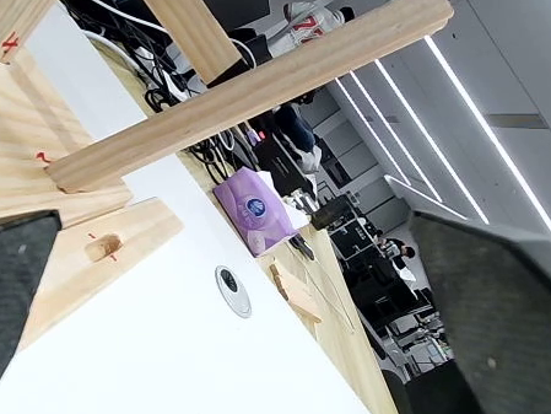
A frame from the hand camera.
> closer one? the spot at (20,290) / the spot at (135,292)
Use a full sentence.
Of the two, the spot at (20,290) and the spot at (135,292), the one nearest the camera is the spot at (20,290).
> Which of the spot at (317,48) and the spot at (544,289) is the camera farther from? Use a full sentence.
Between the spot at (544,289) and the spot at (317,48), the one that lies farther from the camera is the spot at (317,48).
> depth of the spot at (227,4)
I need it in centimeters. Use a full sentence.
The camera is separated from the spot at (227,4) by 70.5 centimeters.
> Estimate how far from the lens the spot at (114,353) is. I need it in centimeters. Use a full sentence.
The range from the camera to the spot at (114,353) is 19.2 centimeters.
> How far off is the spot at (323,71) from whoever took this picture? I need it in centimeters. Use a full sentence.
In camera coordinates, the spot at (323,71) has a depth of 18.3 centimeters.
> I'm wondering how far the spot at (227,4) is from the spot at (114,353). I need it in centimeters. Use a full sentence.
The distance from the spot at (114,353) to the spot at (227,4) is 69.5 centimeters.
> How far is it from the spot at (323,71) over to the spot at (20,290)? I need it in centimeters. Use a full sentence.
Taking depth into account, the spot at (323,71) and the spot at (20,290) are 15.7 centimeters apart.
